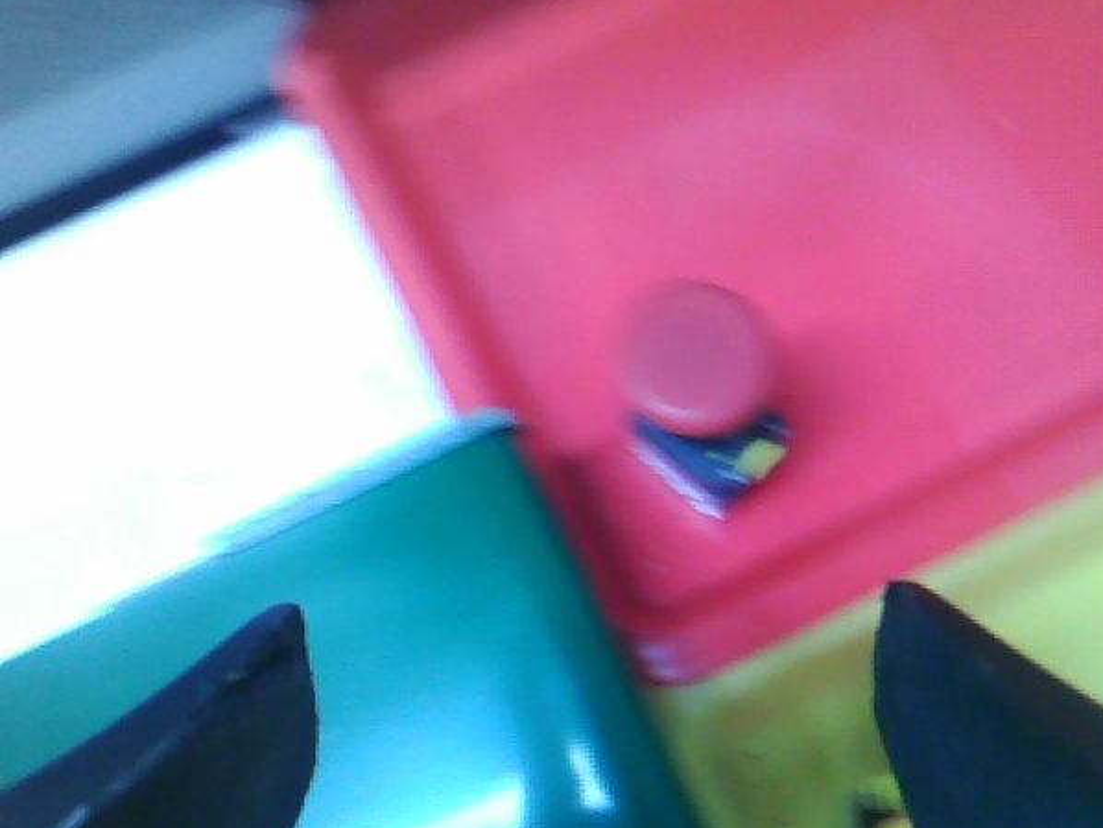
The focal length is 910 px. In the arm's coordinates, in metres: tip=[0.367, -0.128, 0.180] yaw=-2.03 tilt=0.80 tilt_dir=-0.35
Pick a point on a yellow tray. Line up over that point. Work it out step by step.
Yellow tray: pixel (771, 740)
Where the gripper would land: (655, 738)
Offset right in the image: about 0.029 m
Offset up in the image: about 0.005 m
Image right, in the arm's axes = (cos(yaw), sin(yaw)) = (cos(-2.03), sin(-2.03)) = (-0.443, -0.896)
Image up, in the arm's axes = (-sin(yaw), cos(yaw)) = (0.896, -0.443)
Move = offset right * image right + offset up * image up = 0.029 * (-0.443, -0.896) + 0.005 * (0.896, -0.443) = (-0.008, -0.028) m
New position = tip + move = (0.367, -0.128) + (-0.008, -0.028) = (0.359, -0.156) m
Distance to move = sqrt((-0.008)^2 + (-0.028)^2) = 0.029 m
Lined up to begin with (within 0.02 m)? 0.029 >= 0.02, so no
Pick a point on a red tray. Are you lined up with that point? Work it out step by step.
Red tray: pixel (932, 179)
Where the gripper would land: (655, 738)
Offset right in the image: about 0.099 m
Offset up in the image: about 0.183 m
Image right, in the arm's axes = (cos(yaw), sin(yaw)) = (cos(-2.03), sin(-2.03)) = (-0.443, -0.896)
Image up, in the arm's axes = (-sin(yaw), cos(yaw)) = (0.896, -0.443)
Move = offset right * image right + offset up * image up = 0.099 * (-0.443, -0.896) + 0.183 * (0.896, -0.443) = (0.120, -0.170) m
New position = tip + move = (0.367, -0.128) + (0.120, -0.170) = (0.487, -0.298) m
Distance to move = sqrt(0.120^2 + (-0.170)^2) = 0.208 m
Lined up (within 0.02 m)? 0.208 >= 0.02, so no
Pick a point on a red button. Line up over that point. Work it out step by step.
Red button: pixel (698, 353)
Where the gripper would land: (655, 738)
Offset right in the image: about 0.015 m
Offset up in the image: about 0.084 m
Image right, in the arm's axes = (cos(yaw), sin(yaw)) = (cos(-2.03), sin(-2.03)) = (-0.443, -0.896)
Image up, in the arm's axes = (-sin(yaw), cos(yaw)) = (0.896, -0.443)
Move = offset right * image right + offset up * image up = 0.015 * (-0.443, -0.896) + 0.084 * (0.896, -0.443) = (0.069, -0.051) m
New position = tip + move = (0.367, -0.128) + (0.069, -0.051) = (0.436, -0.179) m
Distance to move = sqrt(0.069^2 + (-0.051)^2) = 0.086 m
Lined up to begin with (within 0.02 m)? 0.086 >= 0.02, so no
